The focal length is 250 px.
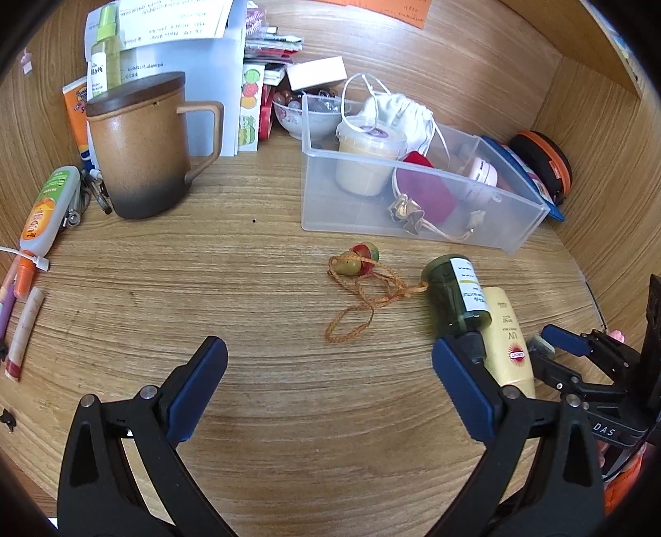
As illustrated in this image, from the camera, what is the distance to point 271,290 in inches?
6.46

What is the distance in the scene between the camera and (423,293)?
0.187 m

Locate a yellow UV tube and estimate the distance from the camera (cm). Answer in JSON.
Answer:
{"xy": [507, 338], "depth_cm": 14.2}

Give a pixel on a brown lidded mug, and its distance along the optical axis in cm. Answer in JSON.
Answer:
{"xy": [140, 144], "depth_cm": 12.7}

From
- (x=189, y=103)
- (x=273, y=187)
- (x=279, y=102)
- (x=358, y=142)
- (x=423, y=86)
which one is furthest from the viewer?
(x=423, y=86)

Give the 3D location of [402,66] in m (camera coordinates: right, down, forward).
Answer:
(0.114, -0.316, 0.295)

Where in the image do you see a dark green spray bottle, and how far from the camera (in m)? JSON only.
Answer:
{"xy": [456, 295], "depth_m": 0.144}

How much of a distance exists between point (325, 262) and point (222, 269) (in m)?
0.075

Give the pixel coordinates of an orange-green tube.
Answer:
(47, 206)

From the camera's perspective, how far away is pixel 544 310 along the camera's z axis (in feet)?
0.672

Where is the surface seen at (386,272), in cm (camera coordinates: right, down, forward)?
(4.3, 0.4, 19.3)

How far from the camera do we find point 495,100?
328mm

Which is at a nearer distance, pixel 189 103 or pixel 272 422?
pixel 272 422

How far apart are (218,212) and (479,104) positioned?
476 millimetres

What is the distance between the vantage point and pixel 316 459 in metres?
0.103

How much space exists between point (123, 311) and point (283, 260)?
0.407 feet

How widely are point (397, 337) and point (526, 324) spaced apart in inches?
5.87

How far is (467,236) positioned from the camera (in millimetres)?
227

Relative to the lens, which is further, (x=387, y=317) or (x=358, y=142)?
(x=358, y=142)

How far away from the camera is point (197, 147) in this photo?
24.8 cm

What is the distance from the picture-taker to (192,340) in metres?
0.130

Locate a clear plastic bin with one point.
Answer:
[512, 231]
